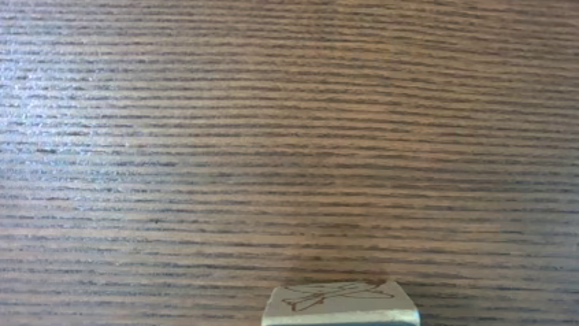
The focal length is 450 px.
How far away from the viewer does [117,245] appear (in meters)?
0.116

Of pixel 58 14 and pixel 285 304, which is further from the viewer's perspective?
pixel 58 14

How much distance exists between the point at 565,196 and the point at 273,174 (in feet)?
0.250

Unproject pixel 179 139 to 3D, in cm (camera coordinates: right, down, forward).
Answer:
(-2.7, -0.6, 11.6)

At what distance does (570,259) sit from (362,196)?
5.7 centimetres

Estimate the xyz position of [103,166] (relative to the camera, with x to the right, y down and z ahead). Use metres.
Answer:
(-0.046, 0.001, 0.117)

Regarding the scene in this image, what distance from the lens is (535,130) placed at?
10.9 centimetres

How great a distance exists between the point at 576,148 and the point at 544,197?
1.6 centimetres

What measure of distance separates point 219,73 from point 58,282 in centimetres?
6.6

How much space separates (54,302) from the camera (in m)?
0.117

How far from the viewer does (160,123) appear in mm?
117

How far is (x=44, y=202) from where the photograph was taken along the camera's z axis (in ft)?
0.388

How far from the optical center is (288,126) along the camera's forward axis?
114 millimetres

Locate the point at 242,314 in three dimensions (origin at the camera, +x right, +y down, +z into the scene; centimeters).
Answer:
(-1.2, 3.8, 11.3)

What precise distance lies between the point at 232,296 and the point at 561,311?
0.086 m

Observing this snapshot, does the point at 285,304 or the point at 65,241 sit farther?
the point at 65,241

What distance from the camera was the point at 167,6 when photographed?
4.66 inches

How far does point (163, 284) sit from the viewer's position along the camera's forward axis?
115mm

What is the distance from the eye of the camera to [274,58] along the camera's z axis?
115mm

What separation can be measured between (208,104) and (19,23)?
0.050 m
